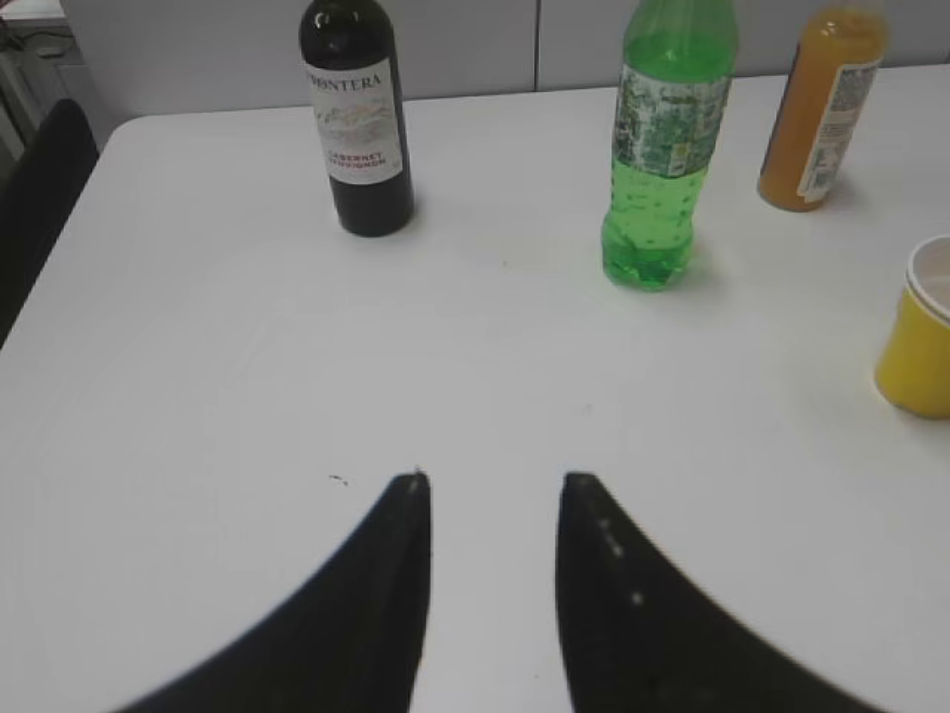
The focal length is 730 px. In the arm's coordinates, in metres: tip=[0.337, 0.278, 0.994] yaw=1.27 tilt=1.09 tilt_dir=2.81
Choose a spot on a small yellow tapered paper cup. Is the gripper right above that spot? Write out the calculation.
Small yellow tapered paper cup: at (918, 334)
Going straight down, the gripper lands: below the picture
Error right in the picture ≈ 0.245 m
Error up in the picture ≈ 0.211 m
Picture right, in the arm's axes = (cos(yaw), sin(yaw)) = (cos(1.27), sin(1.27)) = (0.296, 0.955)
Picture up, in the arm's axes = (-sin(yaw), cos(yaw)) = (-0.955, 0.296)
Move = error right × picture right + error up × picture up = 0.245 × (0.296, 0.955) + 0.211 × (-0.955, 0.296) = (-0.129, 0.296) m
Target = tip + move = (0.337, 0.278) + (-0.129, 0.296) = (0.208, 0.574) m
Distance to move = √((-0.129)² + 0.296²) = 0.323 m
Lined up (within 0.02 m)? 0.323 ≥ 0.02, so no
